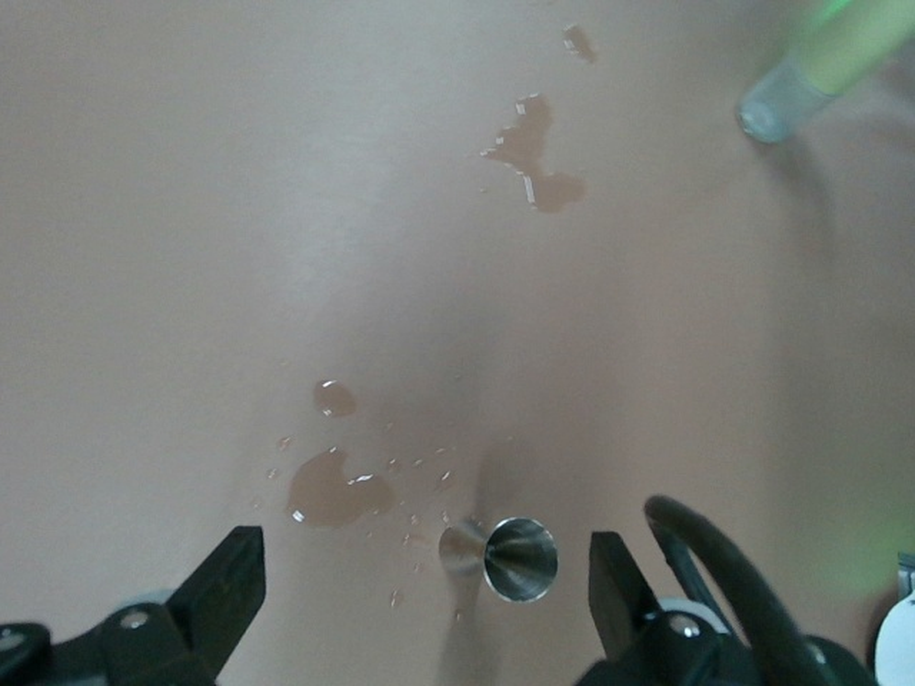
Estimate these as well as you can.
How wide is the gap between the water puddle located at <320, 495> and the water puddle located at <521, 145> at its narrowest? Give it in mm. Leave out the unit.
298

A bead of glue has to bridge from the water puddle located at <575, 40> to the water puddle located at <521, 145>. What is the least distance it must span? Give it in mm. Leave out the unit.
85

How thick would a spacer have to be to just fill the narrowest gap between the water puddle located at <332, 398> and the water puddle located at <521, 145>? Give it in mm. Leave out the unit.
260

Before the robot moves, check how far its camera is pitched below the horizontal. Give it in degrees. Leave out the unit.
66

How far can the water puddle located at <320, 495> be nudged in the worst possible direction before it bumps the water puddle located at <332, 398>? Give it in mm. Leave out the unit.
25

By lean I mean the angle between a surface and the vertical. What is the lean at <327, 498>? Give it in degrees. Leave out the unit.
90

